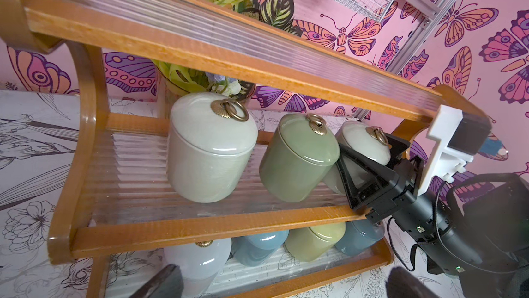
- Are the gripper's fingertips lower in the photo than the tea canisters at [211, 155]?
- Yes.
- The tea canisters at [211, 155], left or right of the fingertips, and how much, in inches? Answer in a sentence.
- The off-center distance of the tea canisters at [211, 155] from the gripper centerline is 2.2 in left.
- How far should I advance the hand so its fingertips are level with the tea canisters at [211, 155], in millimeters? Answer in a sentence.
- Along the gripper's pointing direction, the tea canisters at [211, 155] lies ahead of the fingertips by 84 mm.
